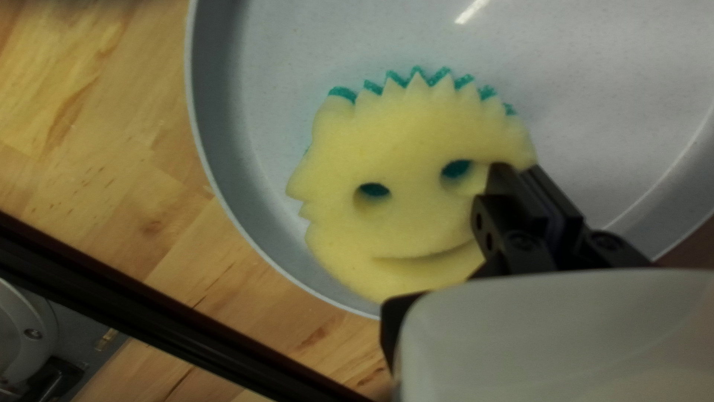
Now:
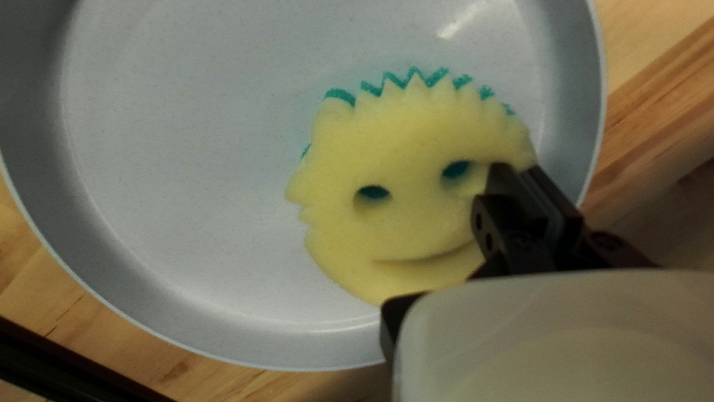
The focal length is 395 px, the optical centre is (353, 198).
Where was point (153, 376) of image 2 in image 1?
[291, 344]
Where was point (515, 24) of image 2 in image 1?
out of view
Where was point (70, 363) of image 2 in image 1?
[218, 333]
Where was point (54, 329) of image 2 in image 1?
[202, 299]
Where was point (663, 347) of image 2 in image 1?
on the gripper
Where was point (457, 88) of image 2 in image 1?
moved
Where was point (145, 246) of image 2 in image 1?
hidden
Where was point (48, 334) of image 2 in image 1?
[196, 305]
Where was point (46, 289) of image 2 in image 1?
[199, 259]
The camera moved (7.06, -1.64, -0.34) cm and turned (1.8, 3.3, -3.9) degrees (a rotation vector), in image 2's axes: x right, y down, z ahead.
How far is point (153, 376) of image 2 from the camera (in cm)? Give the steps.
Same point in image 1: (291, 344)
Lens distortion: small
Corrected for the turn = (291, 344) rotated by (-1.8, -3.3, 3.9) degrees = (256, 355)
Parallax in x = 256 − 153 = 103 px
Pixels from centre = 256 − 353 = -97 px
Depth = (focal length × move right − pixels from centre × move ahead) ÷ parallax = (395 × 7.06 − (-97) × (-0.34)) ÷ 103 = (2788.7 − 32.98) ÷ 103 = 2755.72 ÷ 103 = 26.8 cm
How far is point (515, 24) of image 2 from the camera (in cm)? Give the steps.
Same point in image 1: out of view, so can't triangulate
Depth ≈ 16.3 cm
